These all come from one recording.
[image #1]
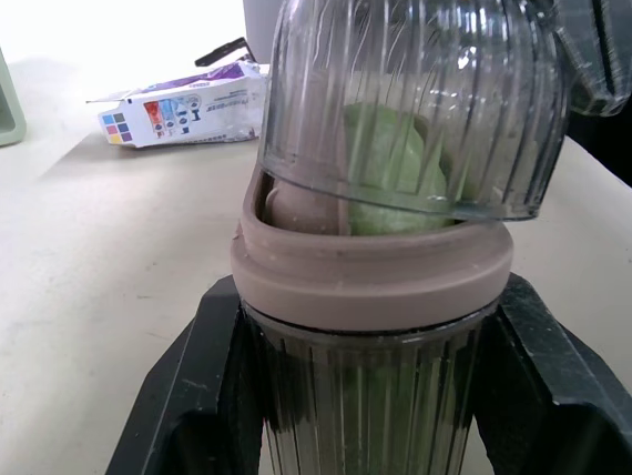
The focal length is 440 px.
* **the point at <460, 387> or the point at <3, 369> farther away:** point at <3, 369>
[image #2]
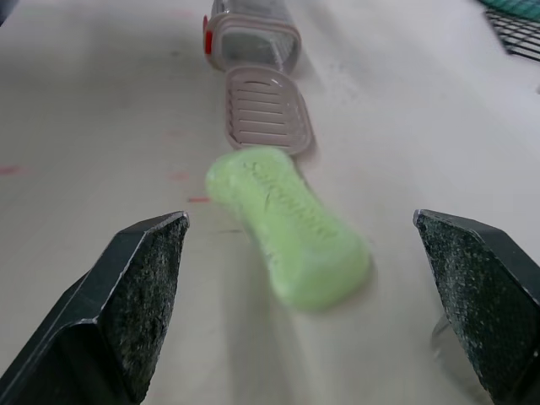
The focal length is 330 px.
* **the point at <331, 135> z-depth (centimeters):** 25
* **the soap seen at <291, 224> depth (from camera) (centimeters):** 15
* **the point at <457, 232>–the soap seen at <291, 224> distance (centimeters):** 8
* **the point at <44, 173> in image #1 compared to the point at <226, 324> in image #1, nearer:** point at <226, 324> in image #1
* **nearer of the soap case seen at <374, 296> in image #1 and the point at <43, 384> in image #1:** soap case seen at <374, 296> in image #1
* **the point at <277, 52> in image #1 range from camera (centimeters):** 6
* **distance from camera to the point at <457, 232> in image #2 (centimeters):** 8
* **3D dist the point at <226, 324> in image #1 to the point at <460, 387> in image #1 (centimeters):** 4
